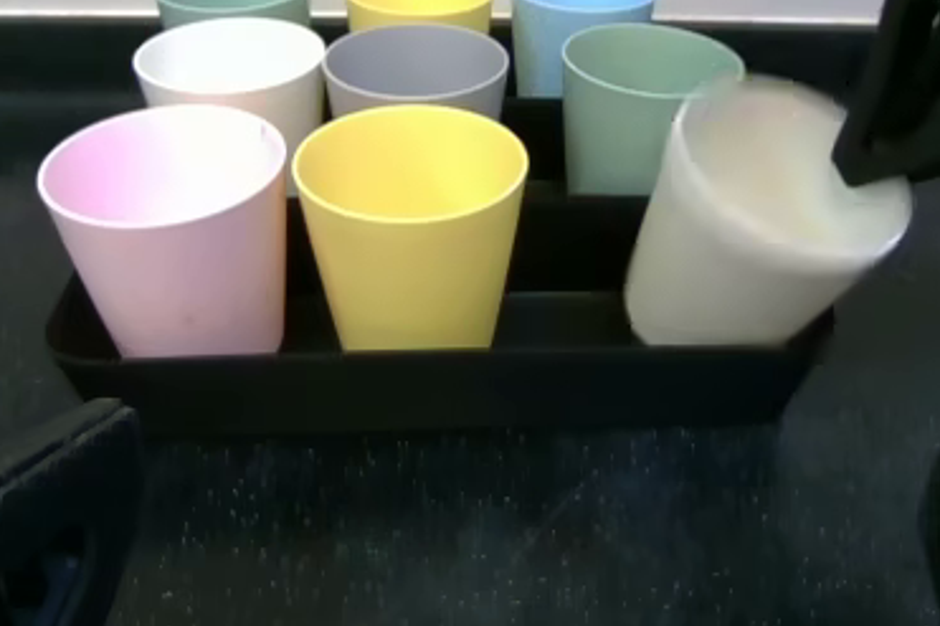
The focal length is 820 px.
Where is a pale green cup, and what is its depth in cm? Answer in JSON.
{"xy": [637, 100], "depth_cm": 33.5}
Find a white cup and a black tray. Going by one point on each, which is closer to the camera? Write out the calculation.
White cup: pixel (751, 226), depth: about 24.6 cm
Black tray: pixel (434, 386), depth: about 27.9 cm
Compare the depths: 24.6 < 27.9
Closer to the camera: white cup
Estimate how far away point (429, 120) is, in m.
0.309
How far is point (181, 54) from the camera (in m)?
0.362
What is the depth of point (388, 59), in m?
0.379
